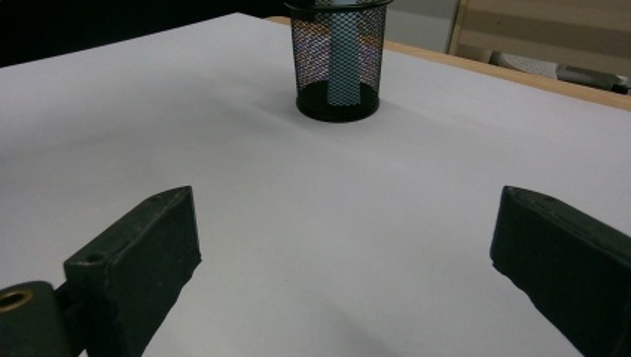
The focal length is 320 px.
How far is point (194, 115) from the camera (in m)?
0.314
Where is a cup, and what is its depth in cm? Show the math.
Pixel: (313, 51)
Endpoints: (295, 60), (381, 60)
Span in pixels = 381 − 295 = 86 px
Actual span ≈ 7.5 cm
Depth = focal length × actual span / span in pixels = 320 × 7.5 / 86 = 27.9 cm
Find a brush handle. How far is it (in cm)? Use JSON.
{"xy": [343, 63], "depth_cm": 26.5}
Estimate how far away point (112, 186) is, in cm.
23.4
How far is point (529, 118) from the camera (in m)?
0.296
